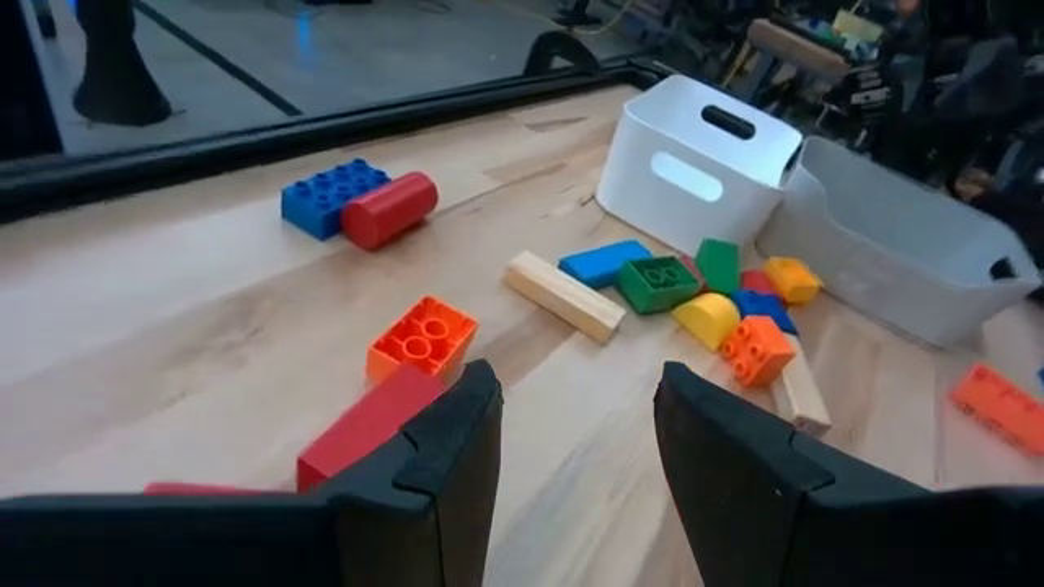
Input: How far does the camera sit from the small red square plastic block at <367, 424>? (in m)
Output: 0.204 meters.
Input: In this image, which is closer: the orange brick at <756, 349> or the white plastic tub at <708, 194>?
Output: The orange brick.
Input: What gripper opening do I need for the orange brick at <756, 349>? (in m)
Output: 0.037 meters.
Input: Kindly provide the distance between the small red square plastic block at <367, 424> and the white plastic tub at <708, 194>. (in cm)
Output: 31.0 centimeters.
